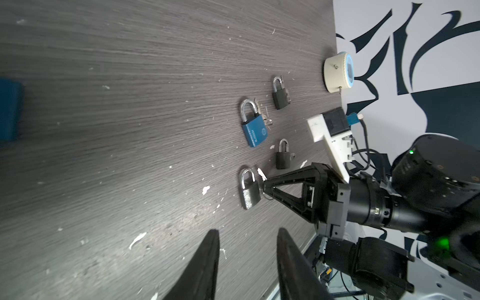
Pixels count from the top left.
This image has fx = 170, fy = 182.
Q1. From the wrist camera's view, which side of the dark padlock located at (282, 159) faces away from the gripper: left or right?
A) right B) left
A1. A

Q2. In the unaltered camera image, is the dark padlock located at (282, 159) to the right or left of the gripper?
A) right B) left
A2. A

